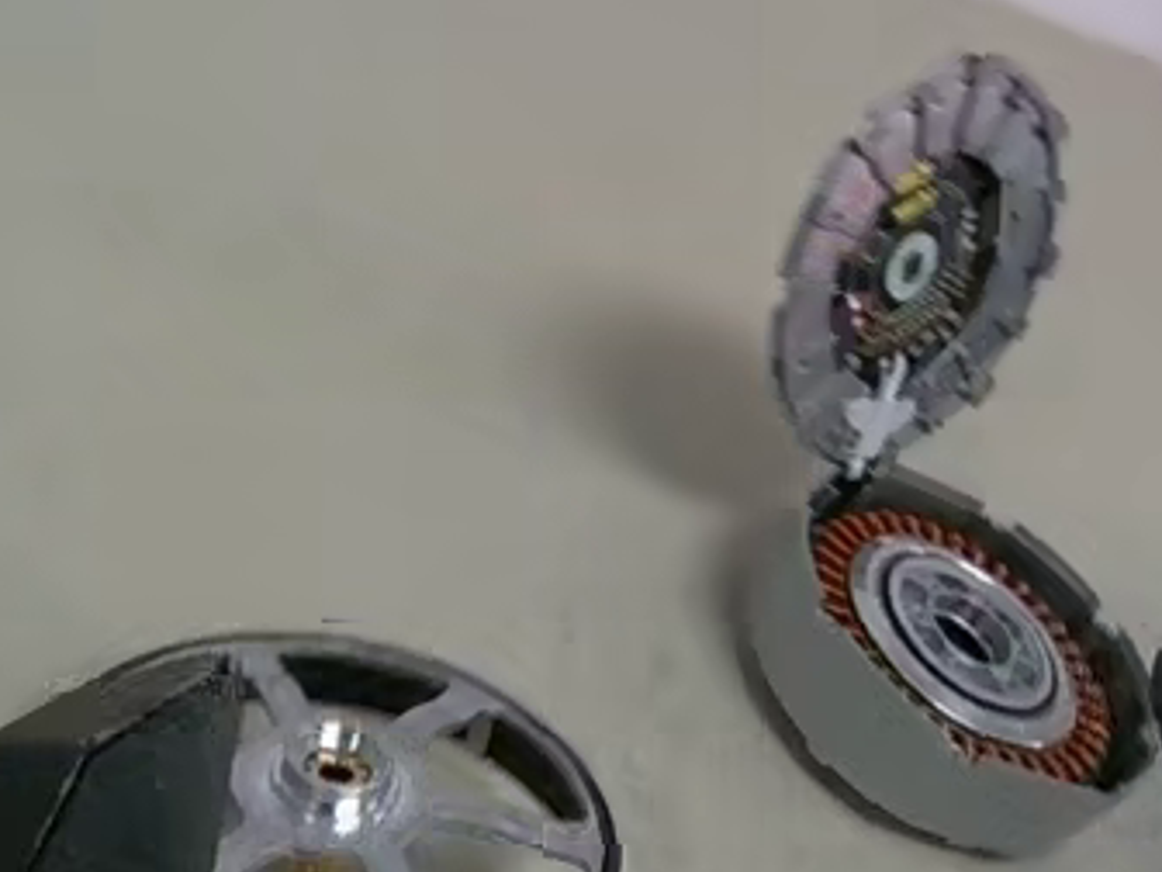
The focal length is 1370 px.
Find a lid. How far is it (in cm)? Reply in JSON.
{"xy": [925, 247], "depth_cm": 27.5}
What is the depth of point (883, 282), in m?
0.274
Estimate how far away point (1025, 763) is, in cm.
25.5
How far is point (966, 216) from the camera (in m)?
0.276
